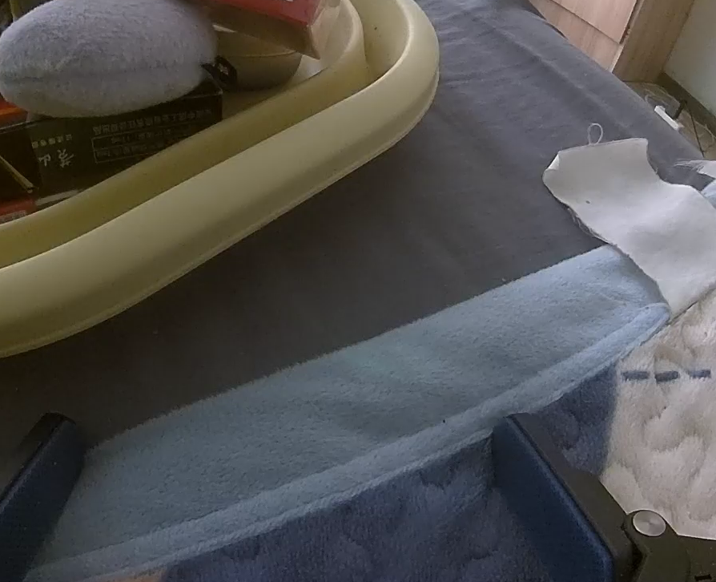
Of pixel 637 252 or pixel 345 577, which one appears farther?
pixel 637 252

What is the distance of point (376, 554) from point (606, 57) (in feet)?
6.077

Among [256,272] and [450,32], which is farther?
[450,32]

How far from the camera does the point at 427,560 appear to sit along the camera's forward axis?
91 millimetres

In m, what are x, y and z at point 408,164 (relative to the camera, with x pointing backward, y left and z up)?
(-0.162, -0.018, 0.042)

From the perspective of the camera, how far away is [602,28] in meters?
1.412

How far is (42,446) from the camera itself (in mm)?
80

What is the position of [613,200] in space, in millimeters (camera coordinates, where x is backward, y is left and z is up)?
(-161, -94, 31)

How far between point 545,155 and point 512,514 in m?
0.132

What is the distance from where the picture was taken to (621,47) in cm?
138.8

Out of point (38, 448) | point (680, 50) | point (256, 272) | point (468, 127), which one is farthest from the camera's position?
point (680, 50)

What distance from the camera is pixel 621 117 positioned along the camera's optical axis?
0.201 m

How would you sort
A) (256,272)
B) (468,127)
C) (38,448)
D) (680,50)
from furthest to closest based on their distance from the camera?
(680,50), (468,127), (256,272), (38,448)

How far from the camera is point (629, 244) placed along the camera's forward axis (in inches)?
5.89

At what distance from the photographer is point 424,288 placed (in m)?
0.133

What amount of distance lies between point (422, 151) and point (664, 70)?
2101 millimetres

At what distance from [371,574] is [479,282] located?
3.22 inches

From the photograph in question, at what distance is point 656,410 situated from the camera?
110 millimetres

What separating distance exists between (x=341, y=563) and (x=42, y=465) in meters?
0.063

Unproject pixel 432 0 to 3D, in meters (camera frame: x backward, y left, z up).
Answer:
(-0.249, -0.048, 0.166)

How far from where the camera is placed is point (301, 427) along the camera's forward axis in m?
0.102

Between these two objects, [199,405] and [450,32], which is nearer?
[199,405]

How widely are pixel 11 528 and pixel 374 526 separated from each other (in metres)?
0.070
